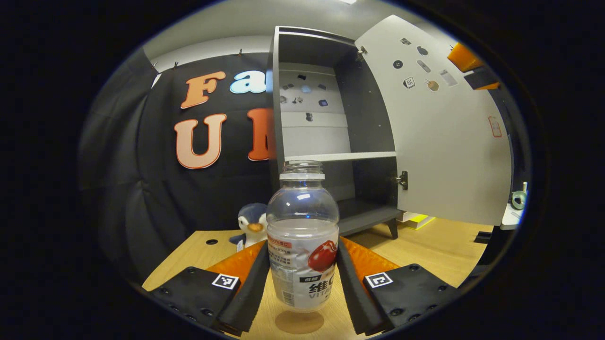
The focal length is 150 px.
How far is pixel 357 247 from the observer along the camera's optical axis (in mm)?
110

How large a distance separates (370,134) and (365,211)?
311 mm

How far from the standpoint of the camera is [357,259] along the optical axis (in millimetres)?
92

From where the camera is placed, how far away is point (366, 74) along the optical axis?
435 mm

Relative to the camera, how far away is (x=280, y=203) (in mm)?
111

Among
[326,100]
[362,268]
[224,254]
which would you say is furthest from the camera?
[326,100]

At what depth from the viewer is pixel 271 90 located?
0.316 m

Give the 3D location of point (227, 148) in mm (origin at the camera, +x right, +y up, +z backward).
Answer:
(-357, 129, -671)

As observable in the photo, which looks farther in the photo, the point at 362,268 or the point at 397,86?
the point at 397,86

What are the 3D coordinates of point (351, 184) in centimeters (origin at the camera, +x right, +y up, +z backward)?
(22.2, -6.1, -63.1)

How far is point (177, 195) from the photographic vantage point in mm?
601

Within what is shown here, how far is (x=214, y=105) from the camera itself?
65.6 cm

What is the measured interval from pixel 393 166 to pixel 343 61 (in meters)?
0.641

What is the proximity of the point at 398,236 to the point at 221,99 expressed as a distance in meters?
1.105

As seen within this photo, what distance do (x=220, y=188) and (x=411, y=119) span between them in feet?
2.685

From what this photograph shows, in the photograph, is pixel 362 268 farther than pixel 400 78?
No

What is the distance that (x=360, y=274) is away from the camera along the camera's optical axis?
71 mm

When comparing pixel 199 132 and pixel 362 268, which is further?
pixel 199 132

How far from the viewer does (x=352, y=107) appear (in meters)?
0.574

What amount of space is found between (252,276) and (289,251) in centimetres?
3.5

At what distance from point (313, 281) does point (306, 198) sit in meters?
0.083

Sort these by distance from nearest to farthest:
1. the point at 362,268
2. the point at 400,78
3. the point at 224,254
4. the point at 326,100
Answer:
the point at 362,268 → the point at 400,78 → the point at 224,254 → the point at 326,100

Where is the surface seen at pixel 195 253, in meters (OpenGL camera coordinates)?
(-0.387, -0.342, -0.380)
